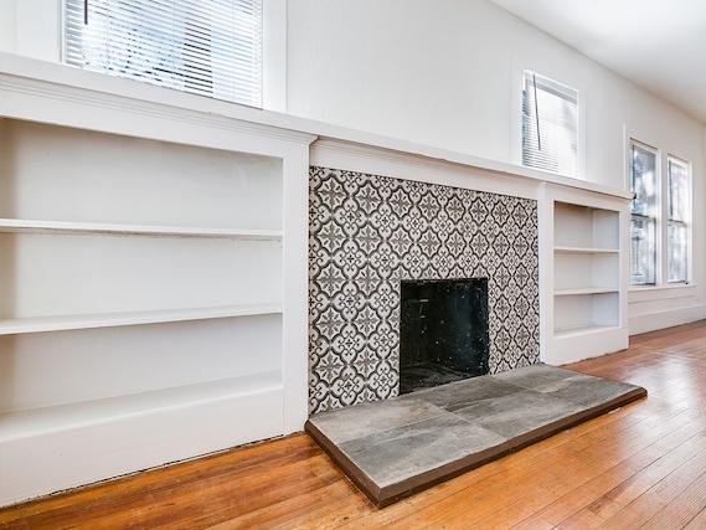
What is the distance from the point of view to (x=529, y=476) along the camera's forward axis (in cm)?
157

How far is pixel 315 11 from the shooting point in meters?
2.30

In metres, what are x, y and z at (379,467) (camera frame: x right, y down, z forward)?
(0.11, 0.85, 1.50)

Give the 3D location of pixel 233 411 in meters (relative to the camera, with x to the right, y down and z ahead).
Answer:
(-0.60, 0.73, 1.79)

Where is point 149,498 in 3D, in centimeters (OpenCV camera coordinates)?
(-80, 92, 141)

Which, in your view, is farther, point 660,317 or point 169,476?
point 660,317

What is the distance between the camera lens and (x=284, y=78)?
2.20 meters

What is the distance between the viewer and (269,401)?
73.7 inches

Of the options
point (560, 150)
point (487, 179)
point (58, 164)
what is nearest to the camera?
point (58, 164)

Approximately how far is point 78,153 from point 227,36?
106 centimetres

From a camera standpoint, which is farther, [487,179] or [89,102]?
[487,179]

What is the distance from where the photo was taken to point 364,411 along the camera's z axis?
2.07 meters

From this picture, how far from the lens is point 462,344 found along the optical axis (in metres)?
2.89

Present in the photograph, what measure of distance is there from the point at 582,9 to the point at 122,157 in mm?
3952

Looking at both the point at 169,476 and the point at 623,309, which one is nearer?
the point at 169,476

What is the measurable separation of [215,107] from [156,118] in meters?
0.26

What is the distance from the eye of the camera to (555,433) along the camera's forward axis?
195 centimetres

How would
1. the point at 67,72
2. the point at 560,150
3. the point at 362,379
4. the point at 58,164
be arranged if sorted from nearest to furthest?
the point at 67,72 → the point at 58,164 → the point at 362,379 → the point at 560,150

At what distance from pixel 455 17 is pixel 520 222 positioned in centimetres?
176

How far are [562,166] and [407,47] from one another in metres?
2.17

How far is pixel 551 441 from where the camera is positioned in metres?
1.88

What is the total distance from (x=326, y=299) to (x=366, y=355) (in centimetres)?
44

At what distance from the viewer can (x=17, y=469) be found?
4.53ft
